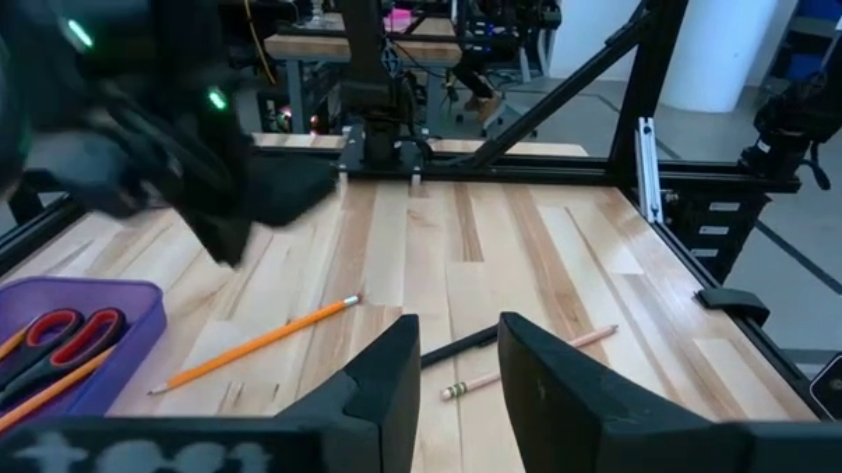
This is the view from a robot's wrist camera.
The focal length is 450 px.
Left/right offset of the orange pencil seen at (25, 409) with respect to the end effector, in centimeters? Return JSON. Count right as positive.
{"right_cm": -28.4}
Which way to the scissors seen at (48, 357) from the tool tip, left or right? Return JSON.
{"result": "left"}
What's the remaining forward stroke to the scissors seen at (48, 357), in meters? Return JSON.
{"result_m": 0.201}
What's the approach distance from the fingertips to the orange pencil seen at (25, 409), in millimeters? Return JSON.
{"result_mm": 156}
